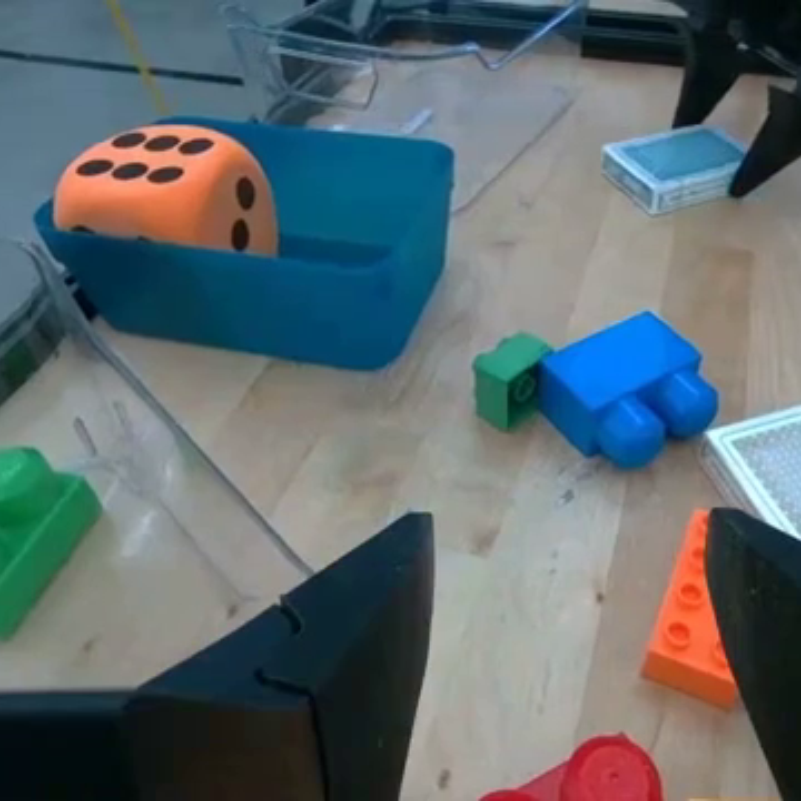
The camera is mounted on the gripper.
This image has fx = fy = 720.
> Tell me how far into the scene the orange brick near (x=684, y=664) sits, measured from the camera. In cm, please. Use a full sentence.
The distance from the camera to the orange brick near (x=684, y=664) is 23.3 centimeters.
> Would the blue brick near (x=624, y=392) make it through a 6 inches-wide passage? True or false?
True
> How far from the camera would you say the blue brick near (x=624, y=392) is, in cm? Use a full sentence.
The blue brick near (x=624, y=392) lies at roughly 30.5 centimeters from the camera.
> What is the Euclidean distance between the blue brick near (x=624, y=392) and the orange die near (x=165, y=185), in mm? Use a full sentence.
Measured in 3D, the distance from the blue brick near (x=624, y=392) to the orange die near (x=165, y=185) is 230 millimeters.
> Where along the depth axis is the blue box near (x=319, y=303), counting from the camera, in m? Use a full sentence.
The blue box near (x=319, y=303) appears at a camera distance of 0.328 meters.
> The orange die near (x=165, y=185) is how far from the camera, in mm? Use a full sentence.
The orange die near (x=165, y=185) lies at roughly 332 millimeters from the camera.
